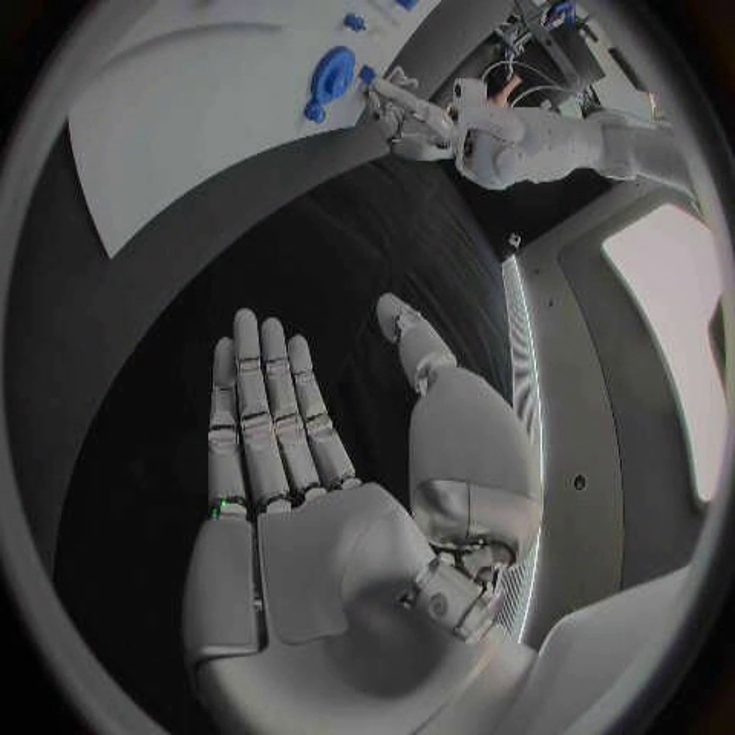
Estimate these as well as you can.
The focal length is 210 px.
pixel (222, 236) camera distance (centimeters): 22.1
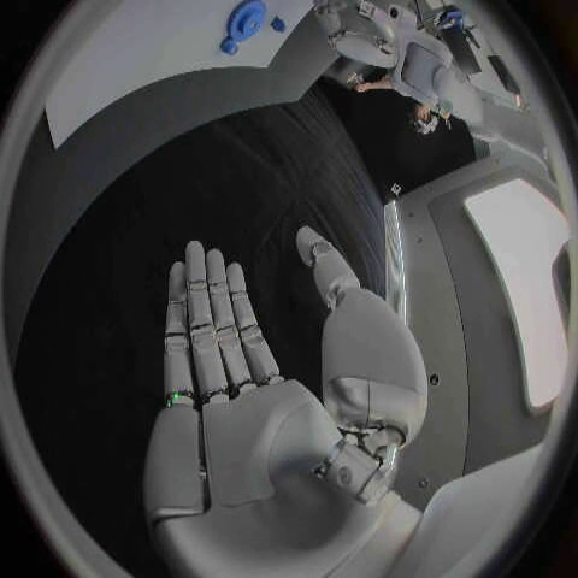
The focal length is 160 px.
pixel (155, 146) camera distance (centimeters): 18.9
